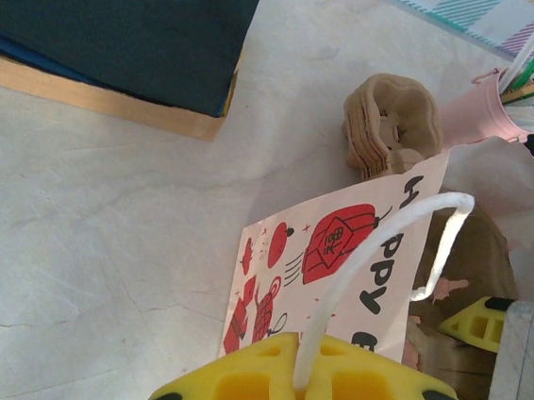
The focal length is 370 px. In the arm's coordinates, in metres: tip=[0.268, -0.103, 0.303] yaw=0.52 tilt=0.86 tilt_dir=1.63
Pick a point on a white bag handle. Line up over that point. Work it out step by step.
White bag handle: at (401, 220)
Spot straight below the gripper: (155, 329)
Error right in the picture ≈ 0.007 m
Error up in the picture ≈ 0.027 m
Picture right, in the arm's axes = (cos(yaw), sin(yaw)) = (cos(0.52), sin(0.52)) = (0.868, 0.497)
Picture up, in the arm's axes = (-sin(yaw), cos(yaw)) = (-0.497, 0.868)
Move = error right * picture right + error up * picture up = 0.007 * (0.868, 0.497) + 0.027 * (-0.497, 0.868) = (-0.007, 0.027) m
Goal = tip + move = (0.268, -0.103) + (-0.007, 0.027) = (0.261, -0.076) m
Length of the move = sqrt((-0.007)^2 + 0.027^2) = 0.028 m
Lined up before moving (within 0.02 m)? 0.028 >= 0.02, so no
